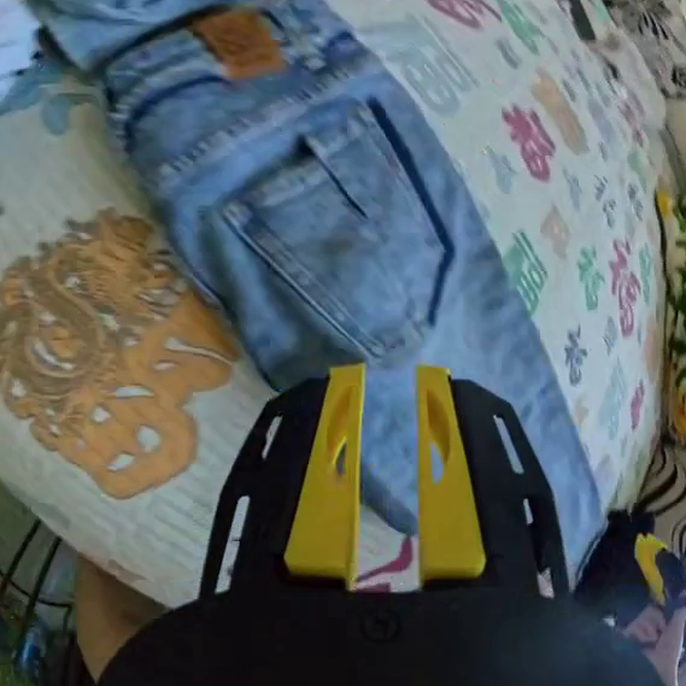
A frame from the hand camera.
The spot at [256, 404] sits 26.7 cm from the camera.
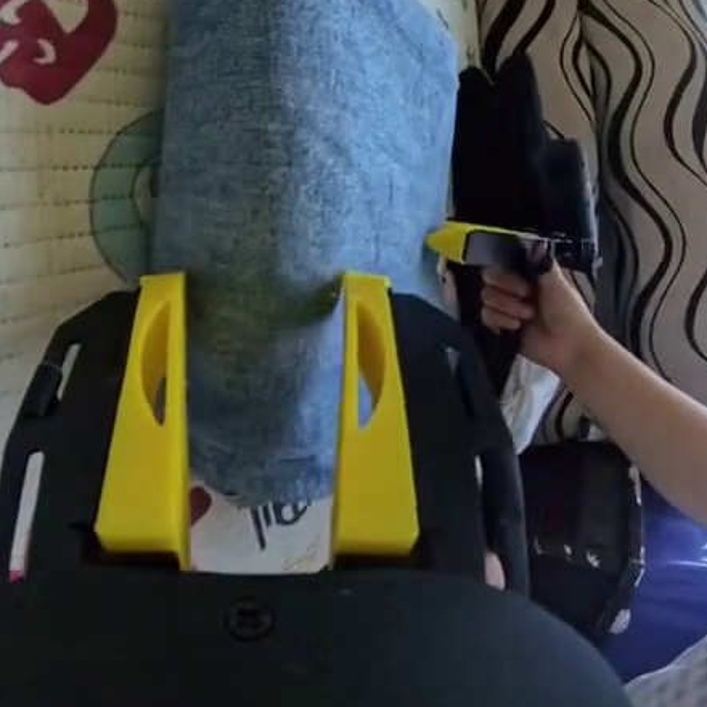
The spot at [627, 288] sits 86.7 cm from the camera.
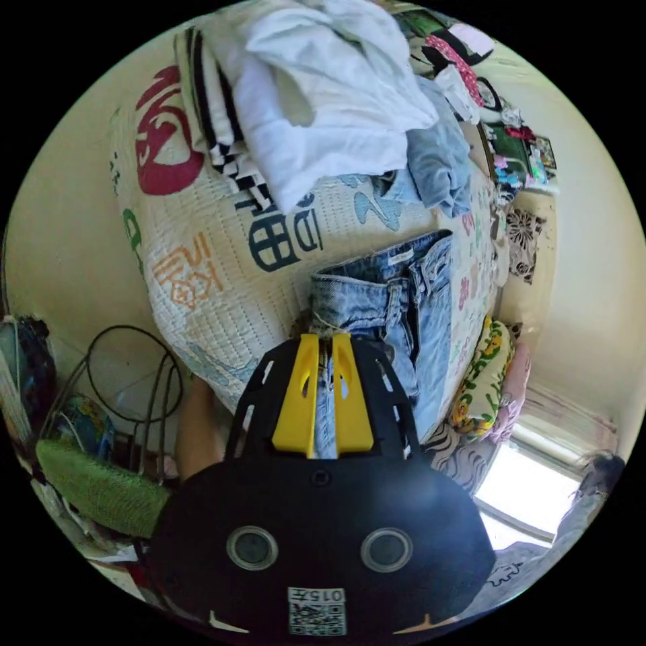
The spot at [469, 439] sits 111.6 cm from the camera.
